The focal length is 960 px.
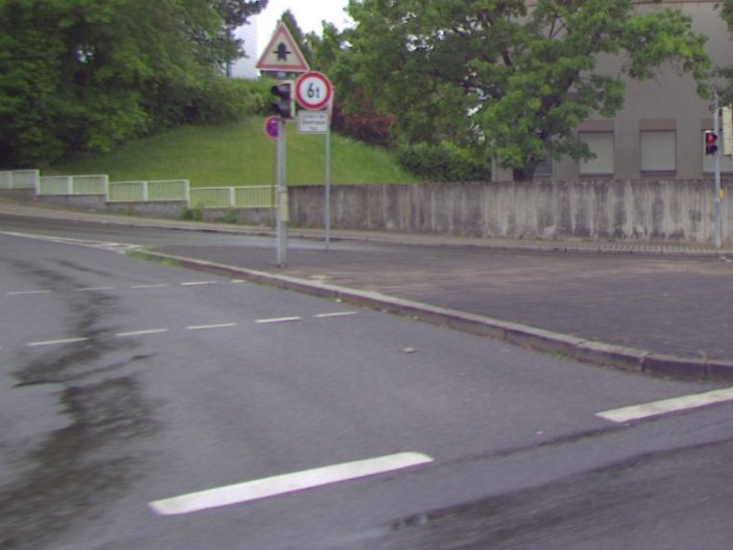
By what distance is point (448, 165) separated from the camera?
51777 mm

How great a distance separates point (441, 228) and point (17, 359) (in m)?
18.5

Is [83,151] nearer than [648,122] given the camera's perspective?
No

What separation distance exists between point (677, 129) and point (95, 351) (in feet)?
90.7

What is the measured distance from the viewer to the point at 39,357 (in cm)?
890

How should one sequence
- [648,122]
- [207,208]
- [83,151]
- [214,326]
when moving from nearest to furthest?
[214,326] < [207,208] < [648,122] < [83,151]

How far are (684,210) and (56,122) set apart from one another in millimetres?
27820

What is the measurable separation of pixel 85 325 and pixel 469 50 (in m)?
20.6

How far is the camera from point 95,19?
40561mm

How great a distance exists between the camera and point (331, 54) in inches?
1143

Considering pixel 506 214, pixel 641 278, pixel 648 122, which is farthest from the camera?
pixel 648 122

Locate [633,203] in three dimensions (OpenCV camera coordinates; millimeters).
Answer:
(7028, -1764, 24560)

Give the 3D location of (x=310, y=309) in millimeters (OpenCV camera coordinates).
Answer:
(-599, 374, 11564)

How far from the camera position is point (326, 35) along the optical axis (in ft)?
93.8

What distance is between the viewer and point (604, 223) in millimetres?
24897

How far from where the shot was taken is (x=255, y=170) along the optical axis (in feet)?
146

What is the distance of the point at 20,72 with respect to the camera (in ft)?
129

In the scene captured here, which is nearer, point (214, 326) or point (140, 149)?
point (214, 326)

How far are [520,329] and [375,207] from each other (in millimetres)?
18399

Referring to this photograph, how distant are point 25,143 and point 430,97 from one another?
18.4 m

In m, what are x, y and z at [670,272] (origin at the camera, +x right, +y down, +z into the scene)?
(4.69, 0.00, 14.30)

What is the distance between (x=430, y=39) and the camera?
26632 mm

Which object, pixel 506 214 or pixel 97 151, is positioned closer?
pixel 506 214
